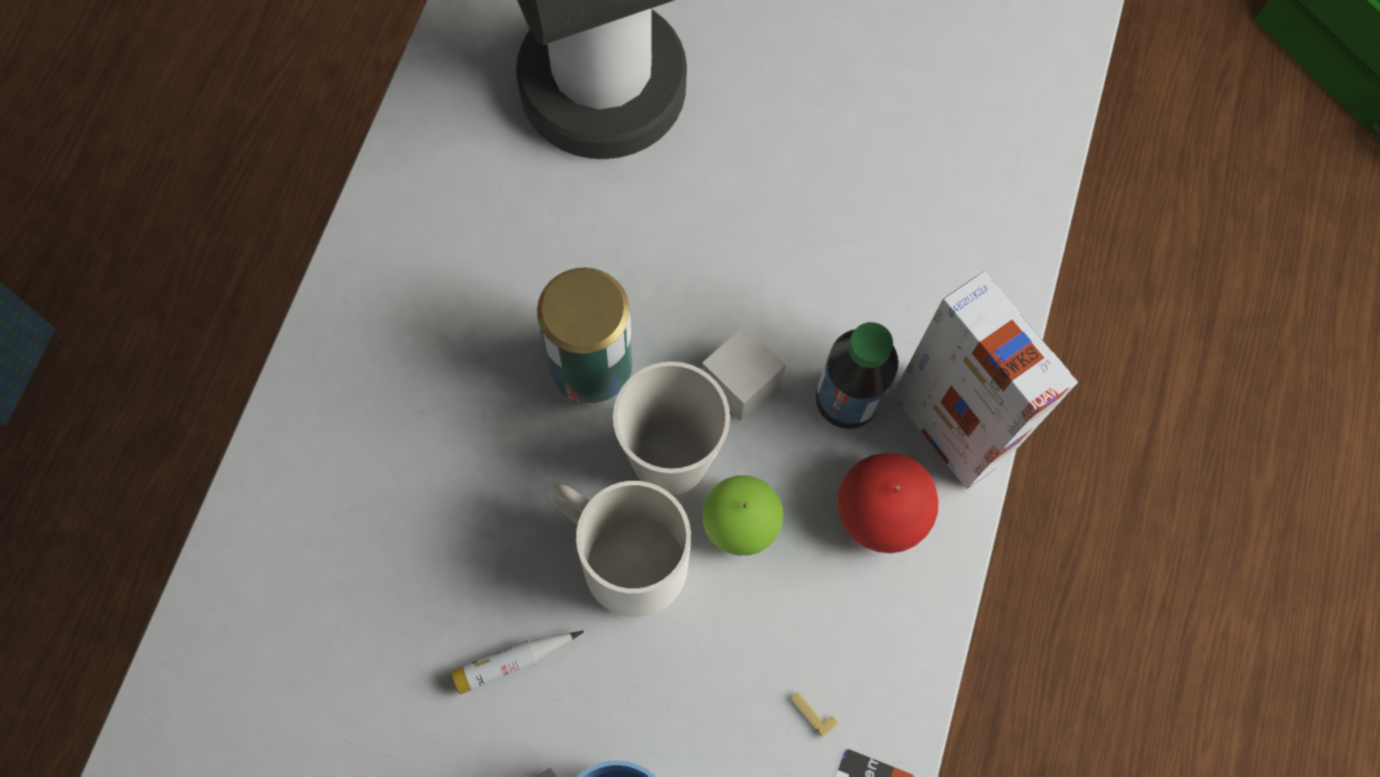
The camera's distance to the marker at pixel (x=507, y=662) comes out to 956 millimeters.
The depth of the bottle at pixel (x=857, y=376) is 946 millimeters.
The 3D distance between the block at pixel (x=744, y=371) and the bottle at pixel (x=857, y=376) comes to 98 millimeters.
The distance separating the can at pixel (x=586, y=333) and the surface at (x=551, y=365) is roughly 74 millimeters.
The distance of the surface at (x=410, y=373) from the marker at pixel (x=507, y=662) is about 245 millimeters.
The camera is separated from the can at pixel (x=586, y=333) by 929 millimeters.
